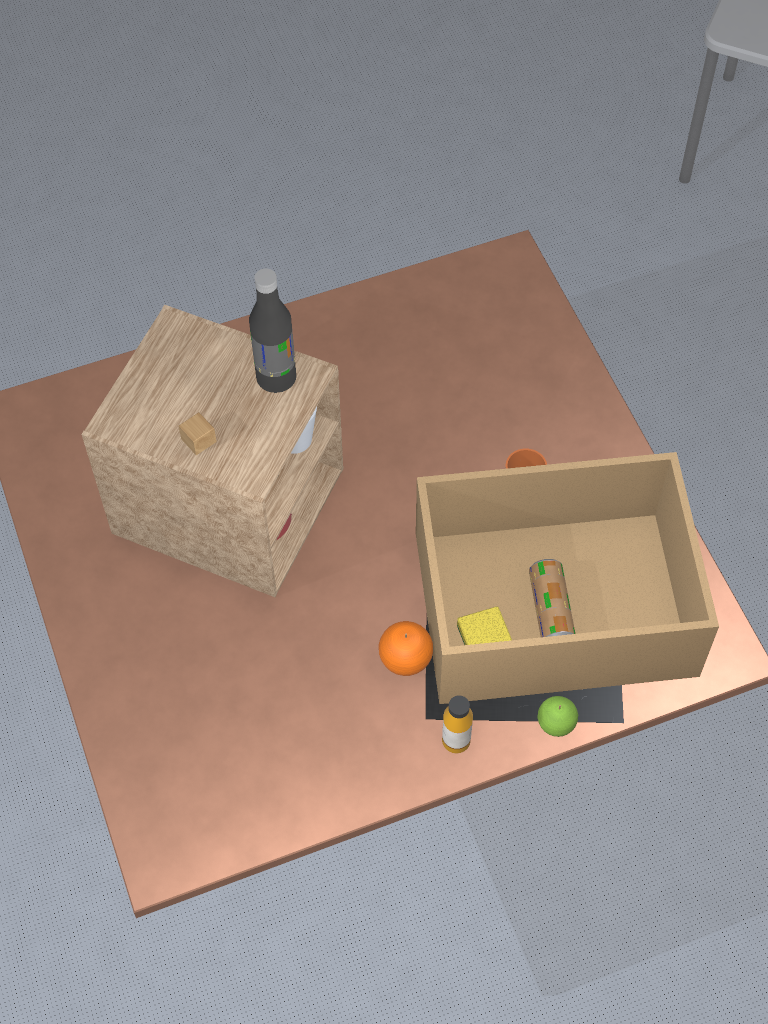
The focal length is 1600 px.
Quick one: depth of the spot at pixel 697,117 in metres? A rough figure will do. 3.8 m
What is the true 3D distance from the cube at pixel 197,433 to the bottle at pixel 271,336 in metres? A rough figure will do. 0.2 m
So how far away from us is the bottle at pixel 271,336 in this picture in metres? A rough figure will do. 2.2 m
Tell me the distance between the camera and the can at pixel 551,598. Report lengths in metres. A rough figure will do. 2.4 m
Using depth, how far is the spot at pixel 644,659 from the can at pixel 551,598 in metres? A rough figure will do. 0.2 m
